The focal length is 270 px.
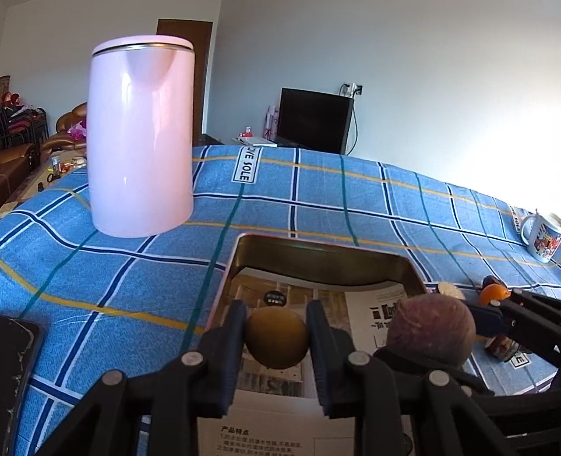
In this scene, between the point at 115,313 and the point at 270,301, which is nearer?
the point at 115,313

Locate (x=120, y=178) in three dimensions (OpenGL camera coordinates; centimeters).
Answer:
(-16.4, 5.2, -23.8)

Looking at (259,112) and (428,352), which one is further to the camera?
(259,112)

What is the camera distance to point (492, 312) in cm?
10.8

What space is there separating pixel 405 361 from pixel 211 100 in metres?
4.465

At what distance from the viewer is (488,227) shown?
42.7cm

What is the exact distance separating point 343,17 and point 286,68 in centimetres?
79.8

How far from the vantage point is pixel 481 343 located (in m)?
0.183

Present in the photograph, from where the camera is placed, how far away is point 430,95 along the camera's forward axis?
3.908ft

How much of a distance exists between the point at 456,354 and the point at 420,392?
0.149 ft

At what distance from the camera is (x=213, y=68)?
362.0 cm

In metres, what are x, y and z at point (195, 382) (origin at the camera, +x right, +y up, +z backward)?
(-0.025, -0.046, -0.068)

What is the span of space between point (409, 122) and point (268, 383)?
5.236 ft

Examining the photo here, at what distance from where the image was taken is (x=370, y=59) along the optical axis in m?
1.448

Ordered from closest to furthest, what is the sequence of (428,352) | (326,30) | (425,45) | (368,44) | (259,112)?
(428,352), (425,45), (368,44), (326,30), (259,112)

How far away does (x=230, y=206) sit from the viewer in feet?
1.170

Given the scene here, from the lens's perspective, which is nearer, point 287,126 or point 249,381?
point 249,381

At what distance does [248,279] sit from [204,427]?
0.424 ft

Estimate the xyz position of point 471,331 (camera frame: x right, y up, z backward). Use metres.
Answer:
(0.089, -0.047, -0.094)

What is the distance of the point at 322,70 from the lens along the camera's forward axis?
71.98 inches

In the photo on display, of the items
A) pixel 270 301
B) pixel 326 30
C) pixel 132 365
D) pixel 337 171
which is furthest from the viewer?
pixel 326 30

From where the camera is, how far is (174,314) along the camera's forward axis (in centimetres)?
18.0

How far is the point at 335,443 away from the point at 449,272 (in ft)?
0.858
